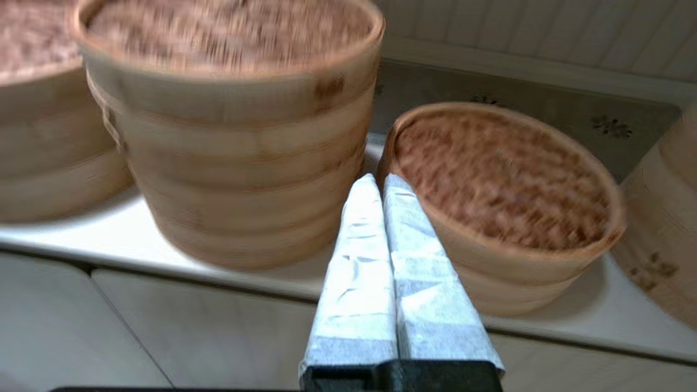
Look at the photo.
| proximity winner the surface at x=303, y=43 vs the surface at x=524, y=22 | The surface at x=303, y=43 |
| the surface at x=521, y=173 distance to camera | 38.1 cm |
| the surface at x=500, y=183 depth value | 36.8 cm |
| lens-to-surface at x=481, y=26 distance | 68.1 cm |
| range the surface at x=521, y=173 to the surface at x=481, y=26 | 43.5 cm |
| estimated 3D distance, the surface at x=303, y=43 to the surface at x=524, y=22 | 52.6 cm |
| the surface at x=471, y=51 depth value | 71.4 cm |
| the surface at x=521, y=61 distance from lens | 71.0 cm |
